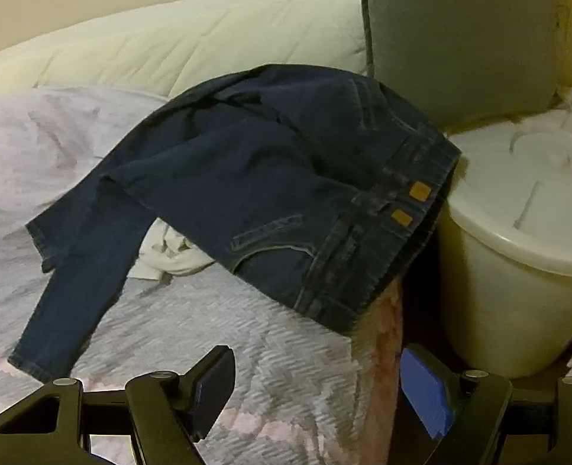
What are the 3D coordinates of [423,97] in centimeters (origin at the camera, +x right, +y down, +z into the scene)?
(24.1, -24.2, 73.5)

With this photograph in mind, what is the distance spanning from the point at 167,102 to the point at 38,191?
1.133ft

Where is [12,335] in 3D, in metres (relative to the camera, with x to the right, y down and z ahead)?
(-0.527, 0.189, 0.711)

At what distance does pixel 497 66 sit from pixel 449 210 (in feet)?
0.99

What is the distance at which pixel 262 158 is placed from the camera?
0.65 m

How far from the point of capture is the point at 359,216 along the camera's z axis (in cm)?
58.8

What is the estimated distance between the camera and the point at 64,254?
2.428ft

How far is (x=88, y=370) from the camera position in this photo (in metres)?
0.63

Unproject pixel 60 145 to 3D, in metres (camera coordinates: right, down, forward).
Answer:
(-0.498, -0.192, 0.867)

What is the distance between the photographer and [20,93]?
934 mm

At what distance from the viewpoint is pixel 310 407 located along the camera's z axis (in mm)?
501

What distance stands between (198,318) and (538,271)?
0.52 metres

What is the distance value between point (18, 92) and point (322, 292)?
0.94 metres

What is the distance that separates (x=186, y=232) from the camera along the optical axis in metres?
0.64

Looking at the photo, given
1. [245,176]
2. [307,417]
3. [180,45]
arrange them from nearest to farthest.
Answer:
[307,417], [245,176], [180,45]

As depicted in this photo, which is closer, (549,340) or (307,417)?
(307,417)

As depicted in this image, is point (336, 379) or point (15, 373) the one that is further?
point (15, 373)

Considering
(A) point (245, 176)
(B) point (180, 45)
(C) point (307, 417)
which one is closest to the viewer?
(C) point (307, 417)

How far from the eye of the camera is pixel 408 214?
1.992 ft

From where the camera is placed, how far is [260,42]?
0.75 meters

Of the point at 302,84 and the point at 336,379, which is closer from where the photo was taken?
the point at 336,379

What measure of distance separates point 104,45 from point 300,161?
1.932ft

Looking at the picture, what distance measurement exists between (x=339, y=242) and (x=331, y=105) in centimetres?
22.8
